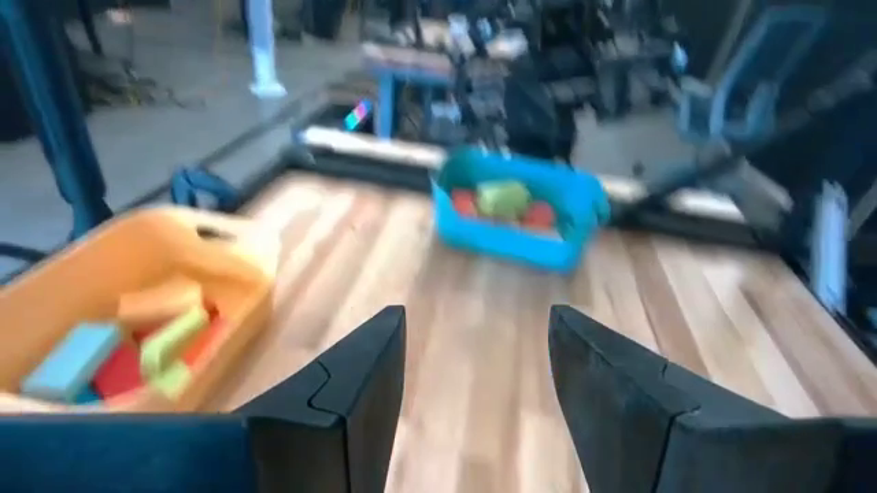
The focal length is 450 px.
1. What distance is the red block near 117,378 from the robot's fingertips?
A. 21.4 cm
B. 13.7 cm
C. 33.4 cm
C.
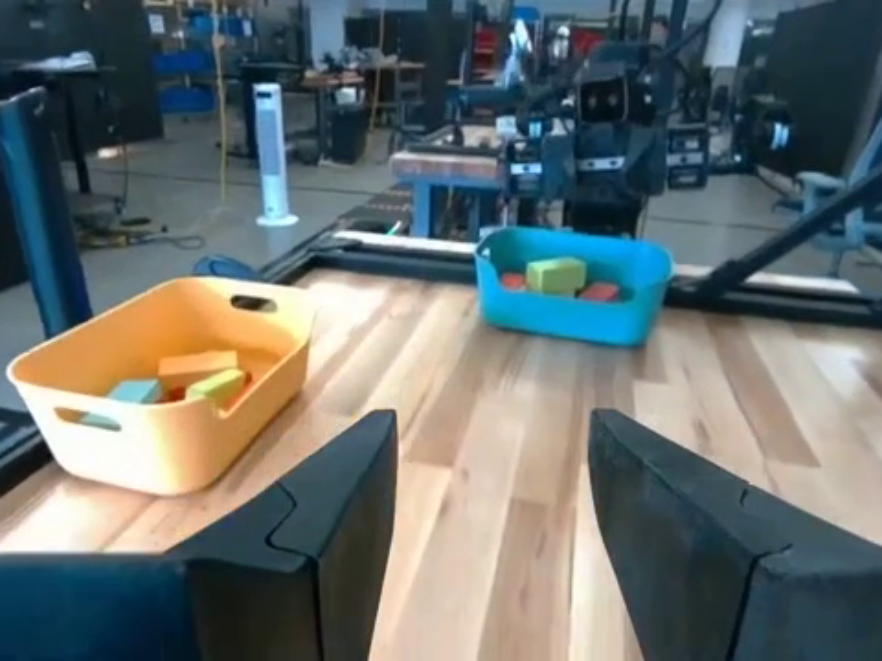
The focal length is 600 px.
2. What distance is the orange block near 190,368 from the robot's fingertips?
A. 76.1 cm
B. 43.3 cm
B.
